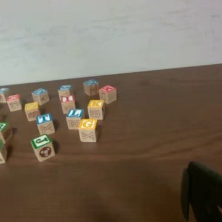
Pixel x=51, y=213 lies at roughly 9.8 in from the camera.
Depth-wise, pixel x=118, y=19 exceeds the letter blocks at pixel x=43, y=148 by 8.6 in.
The camera is separated from the pale wall at pixel x=68, y=37 by 21.5 in.
The depth at pixel x=124, y=211 is 9.8 in.
The distance between the lens and pixel x=169, y=115 is 16.4 in.
For pixel x=169, y=132 versus pixel x=198, y=44, closer to the camera is pixel x=169, y=132.
A straight line from pixel x=118, y=19 to the pale wall at pixel x=68, y=37 would be 5.6 in long.
